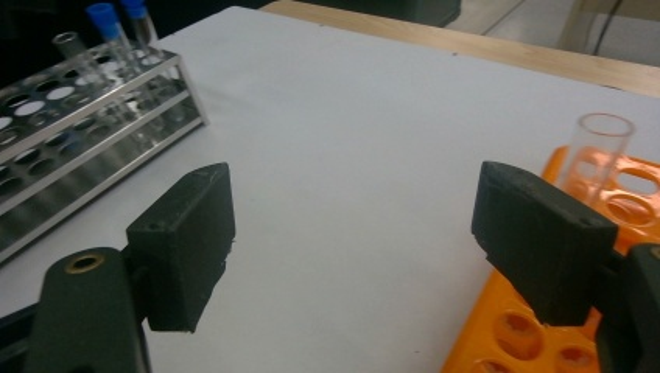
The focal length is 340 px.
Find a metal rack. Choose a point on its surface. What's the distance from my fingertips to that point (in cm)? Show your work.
Where the fingertips would meet: at (356, 206), depth ≈ 11.2 cm
Metal rack: at (83, 131), depth ≈ 26.7 cm
Ahead = object depth - fingertip depth = 26.7 - 11.2 = 15.5 cm
Right of the fingertips ≈ -20.4 cm
Down from the fingertips ≈ -5.0 cm
Distance = √(ahead² + right² + down²) = √(15.5² + (-20.4)² + (-5.0)²) = 26.1 cm
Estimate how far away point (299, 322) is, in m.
0.194
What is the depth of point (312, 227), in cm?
24.0
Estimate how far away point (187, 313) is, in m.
0.071
